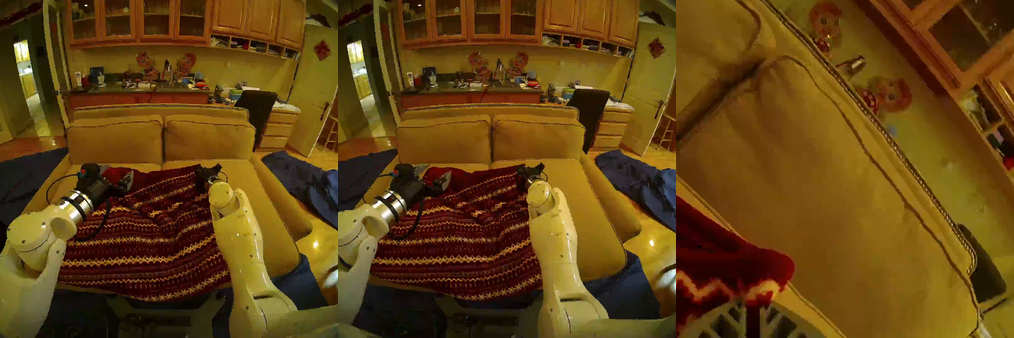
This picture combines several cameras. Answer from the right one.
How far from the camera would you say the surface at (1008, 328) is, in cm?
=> about 222.4 cm
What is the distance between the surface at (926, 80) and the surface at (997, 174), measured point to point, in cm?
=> about 71.5 cm
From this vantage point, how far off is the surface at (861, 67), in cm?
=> about 195.8 cm
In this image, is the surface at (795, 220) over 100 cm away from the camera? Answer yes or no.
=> no
